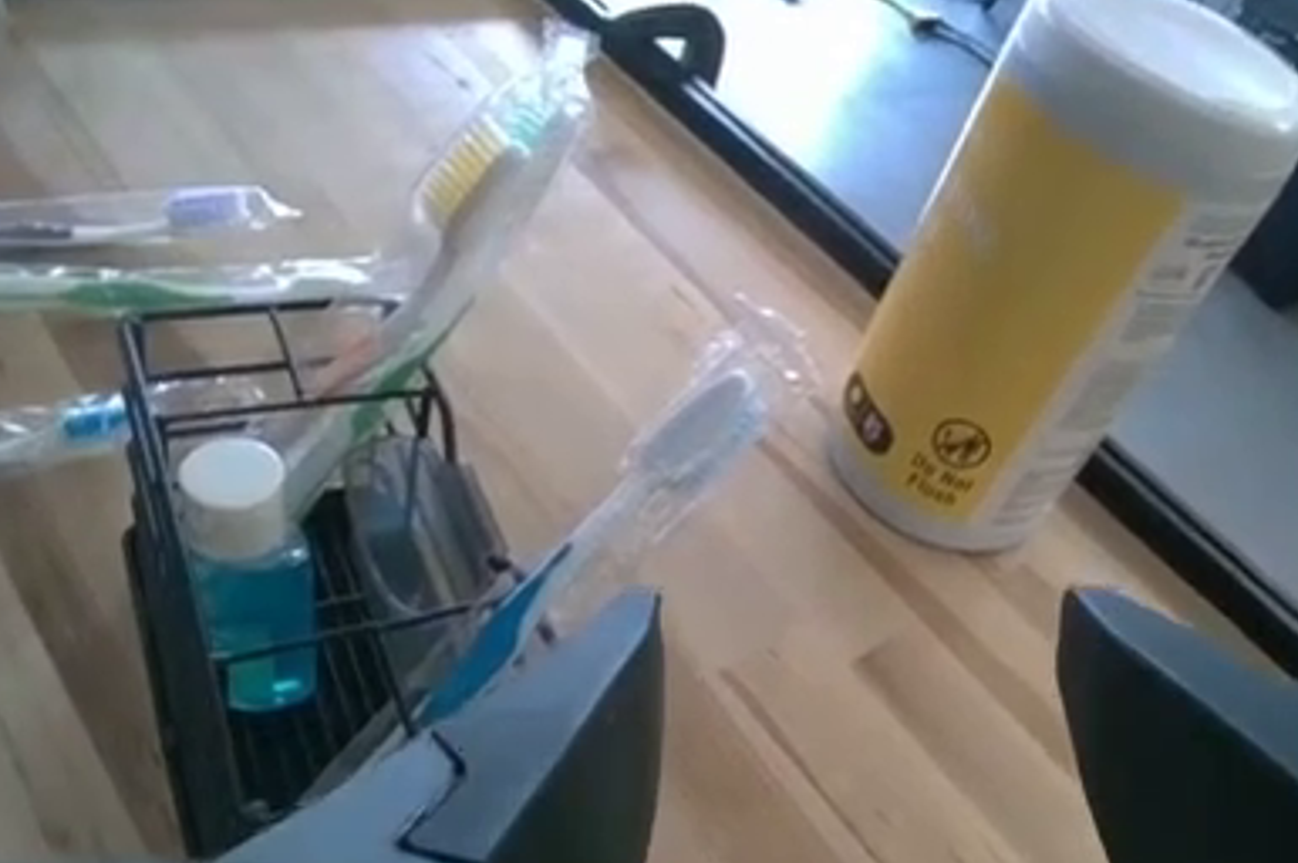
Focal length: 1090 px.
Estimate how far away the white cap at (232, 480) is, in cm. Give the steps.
Physical span ≈ 2.8 cm
Edge pixels: (230, 438), (237, 556)
Span in the image = √((237 - 230)² + (556 - 438)²) = 118 px
Depth = focal length · physical span / span in the image = 1090 · 2.8 / 118 = 25.9 cm
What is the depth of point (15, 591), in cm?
31.6
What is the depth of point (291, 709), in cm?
30.9
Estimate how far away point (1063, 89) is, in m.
0.348
